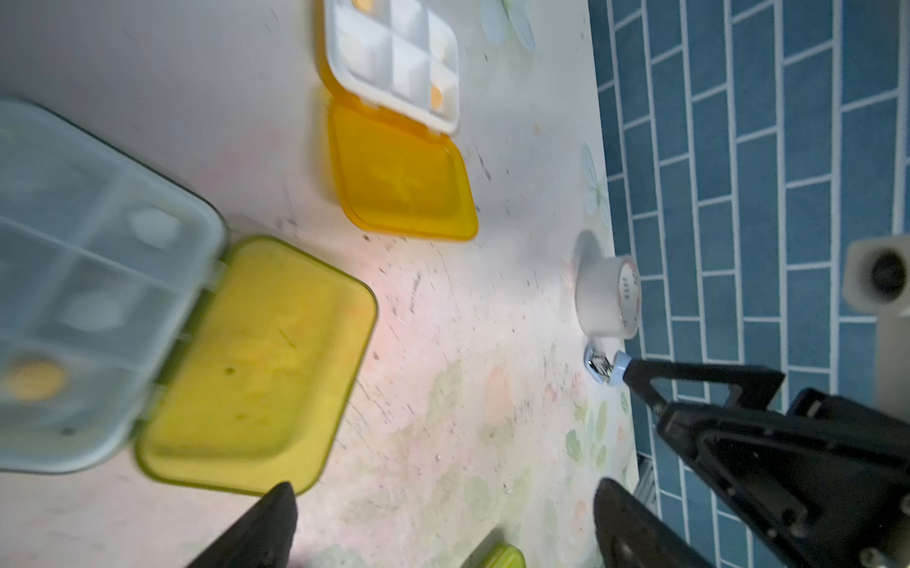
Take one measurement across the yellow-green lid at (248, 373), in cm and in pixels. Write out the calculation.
True span: about 7.7 cm
Opposite edges: (187, 346), (341, 414)
Span in the image = sqrt((341 - 187)^2 + (414 - 346)^2) = 168 px
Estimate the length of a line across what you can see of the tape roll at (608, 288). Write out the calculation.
True span: about 8.5 cm
Opposite edges: (608, 258), (608, 336)
Span in the image = 336 - 258 = 78 px
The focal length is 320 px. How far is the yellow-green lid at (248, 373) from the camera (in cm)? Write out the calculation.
Depth = focal length * true span / span in the image = 320 * 7.7 / 168 = 14.7 cm
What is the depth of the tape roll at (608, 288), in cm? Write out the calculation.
Depth = focal length * true span / span in the image = 320 * 8.5 / 78 = 34.9 cm
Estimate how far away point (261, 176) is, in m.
0.149
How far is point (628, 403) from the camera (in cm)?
49.8
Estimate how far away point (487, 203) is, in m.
0.262
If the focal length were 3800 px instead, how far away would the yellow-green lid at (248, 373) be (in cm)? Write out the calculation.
Depth = focal length * true span / span in the image = 3800 * 7.7 / 168 = 174.2 cm
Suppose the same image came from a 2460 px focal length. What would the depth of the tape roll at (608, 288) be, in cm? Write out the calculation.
Depth = focal length * true span / span in the image = 2460 * 8.5 / 78 = 268.1 cm
